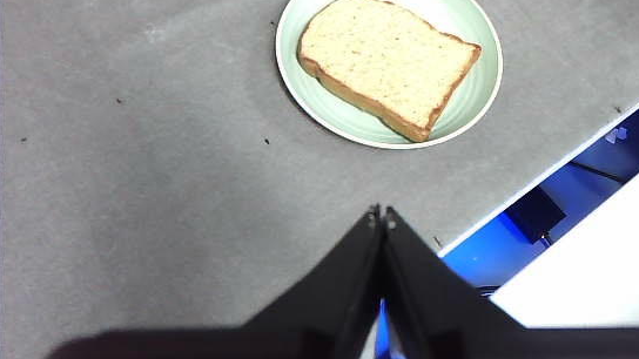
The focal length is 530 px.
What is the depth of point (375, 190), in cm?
43.2
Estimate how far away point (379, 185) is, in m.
0.434
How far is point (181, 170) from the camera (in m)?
0.418
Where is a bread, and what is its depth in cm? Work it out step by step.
Pixel: (378, 56)
Edge pixels: (316, 15), (450, 96)
Size in pixels = sqrt((450 - 316)**2 + (96 - 15)**2) = 157 px
Physical size ~ 14.0 cm
Depth = focal length * physical size / size in pixels = 530 * 14.0 / 157 = 47.3 cm
